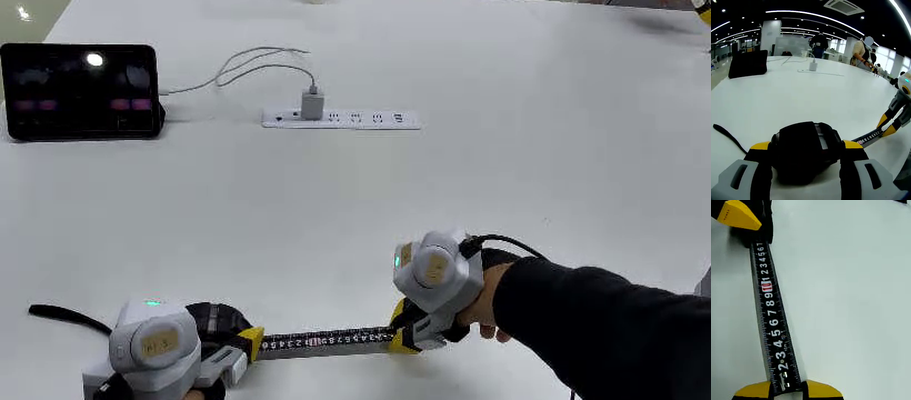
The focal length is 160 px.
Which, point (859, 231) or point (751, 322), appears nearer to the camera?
point (751, 322)

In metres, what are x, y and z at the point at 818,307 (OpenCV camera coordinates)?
(0.008, 0.008, 0.156)

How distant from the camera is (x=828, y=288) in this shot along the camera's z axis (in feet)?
0.55

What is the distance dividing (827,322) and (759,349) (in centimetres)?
6.8

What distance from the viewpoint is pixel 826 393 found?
84 mm

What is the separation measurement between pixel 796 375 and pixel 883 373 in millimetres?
88

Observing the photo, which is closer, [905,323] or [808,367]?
[808,367]

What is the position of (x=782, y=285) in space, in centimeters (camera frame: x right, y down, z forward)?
(-3.1, -1.6, 16.5)

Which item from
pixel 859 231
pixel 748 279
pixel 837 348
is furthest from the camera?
pixel 859 231

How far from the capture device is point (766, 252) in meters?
0.18

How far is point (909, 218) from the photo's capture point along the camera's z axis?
0.28m

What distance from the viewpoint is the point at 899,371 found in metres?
0.13

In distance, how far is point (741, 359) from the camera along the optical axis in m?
0.12

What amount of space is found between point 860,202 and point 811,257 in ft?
0.66

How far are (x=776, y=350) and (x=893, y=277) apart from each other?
0.546 ft

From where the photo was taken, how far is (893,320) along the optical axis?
0.16m

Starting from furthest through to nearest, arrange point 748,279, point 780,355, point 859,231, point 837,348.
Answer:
point 859,231 > point 748,279 > point 837,348 > point 780,355

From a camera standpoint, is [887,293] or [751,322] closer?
[751,322]

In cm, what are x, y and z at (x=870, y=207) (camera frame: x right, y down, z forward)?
(12.7, -18.6, 26.3)

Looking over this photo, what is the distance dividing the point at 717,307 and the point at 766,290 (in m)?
0.06

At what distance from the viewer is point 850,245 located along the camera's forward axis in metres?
0.20

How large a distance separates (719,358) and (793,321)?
8.2 cm

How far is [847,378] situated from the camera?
0.416 ft
